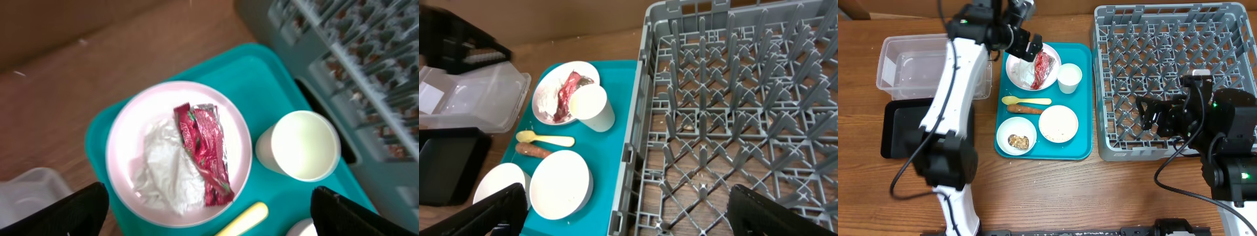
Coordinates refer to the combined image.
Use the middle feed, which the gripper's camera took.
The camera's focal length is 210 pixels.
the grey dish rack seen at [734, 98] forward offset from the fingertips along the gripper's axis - 0.28 metres.
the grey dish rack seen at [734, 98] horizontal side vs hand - Right.
